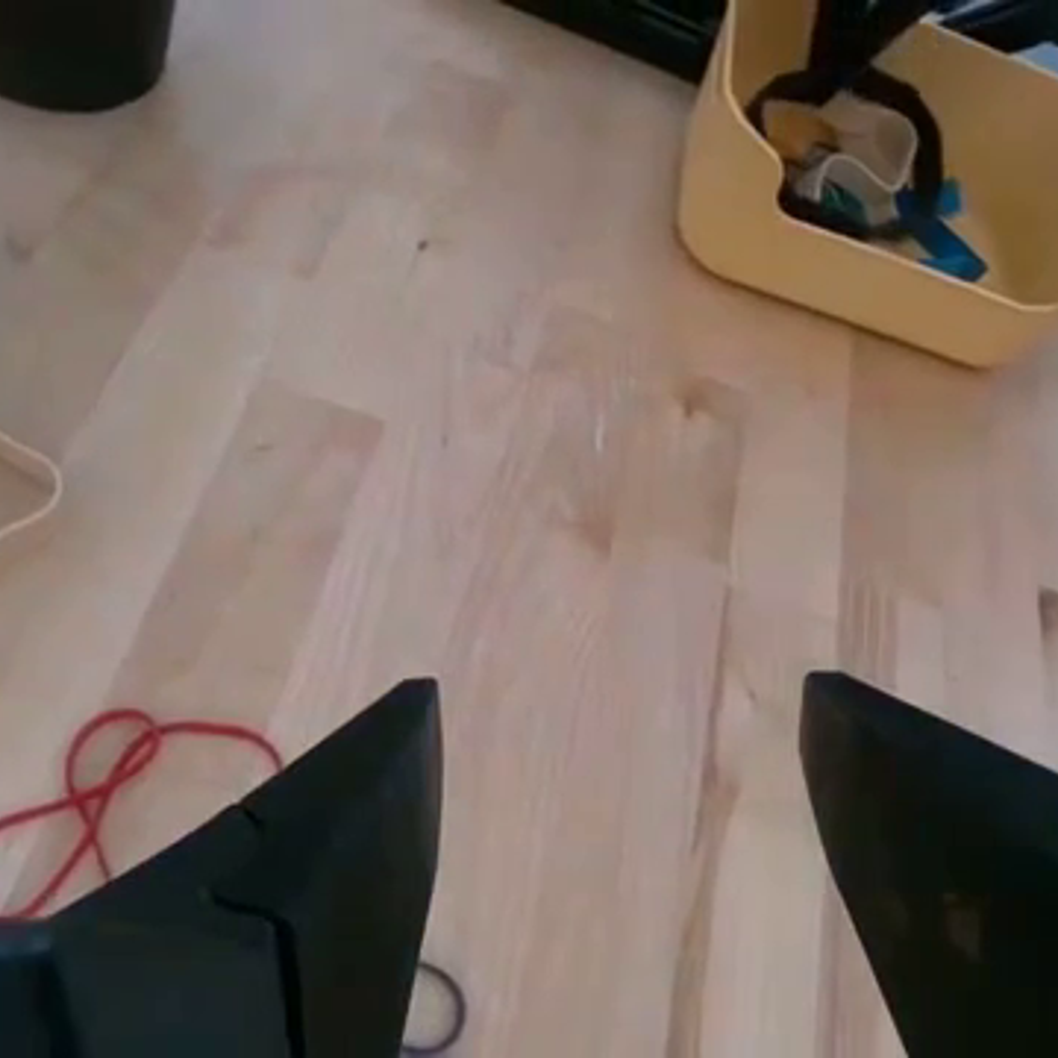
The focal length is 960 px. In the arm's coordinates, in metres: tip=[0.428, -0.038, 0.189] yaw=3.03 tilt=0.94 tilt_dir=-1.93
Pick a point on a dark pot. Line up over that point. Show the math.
Dark pot: pixel (60, 54)
Going straight down, the gripper lands at: (353, 951)
Offset right in the picture ≈ -0.145 m
Offset up in the picture ≈ 0.302 m
Picture right, in the arm's axes = (cos(yaw), sin(yaw)) = (cos(3.03), sin(3.03)) = (-0.994, 0.111)
Picture up, in the arm's axes = (-sin(yaw), cos(yaw)) = (-0.111, -0.994)
Move = offset right * picture right + offset up * picture up = -0.145 * (-0.994, 0.111) + 0.302 * (-0.111, -0.994) = (0.111, -0.316) m
Target = tip + move = (0.428, -0.038) + (0.111, -0.316) = (0.539, -0.354) m
Distance to move = sqrt(0.111^2 + (-0.316)^2) = 0.335 m
Lined up to begin with (within 0.02 m)? 0.335 >= 0.02, so no
